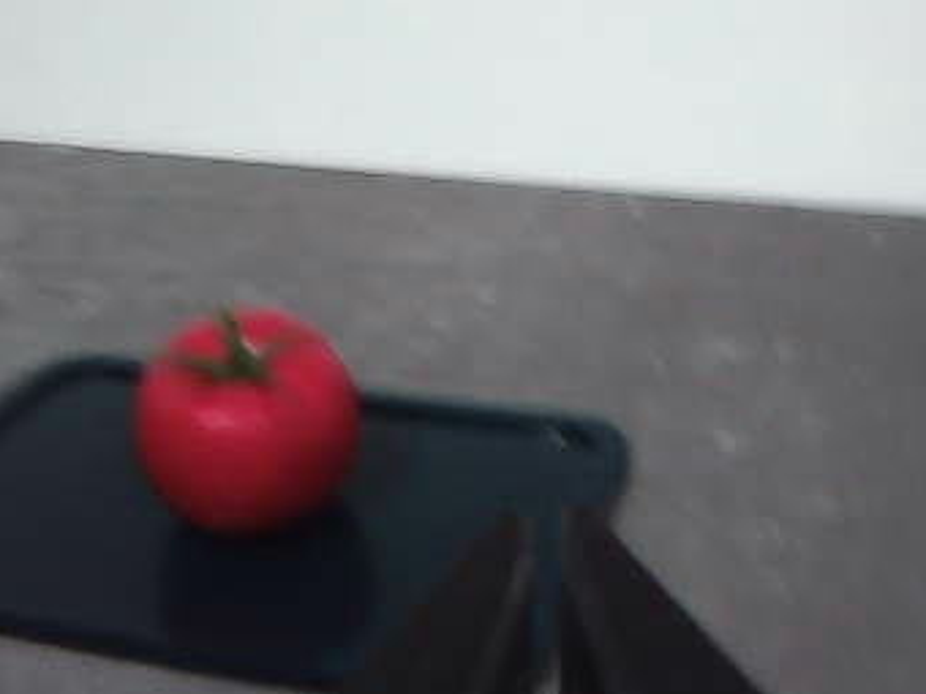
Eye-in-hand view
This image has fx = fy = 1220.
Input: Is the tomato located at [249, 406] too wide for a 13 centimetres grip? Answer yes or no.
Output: no
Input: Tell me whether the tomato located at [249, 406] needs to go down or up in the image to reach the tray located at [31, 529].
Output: down
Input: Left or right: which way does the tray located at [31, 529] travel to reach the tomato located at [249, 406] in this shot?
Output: right
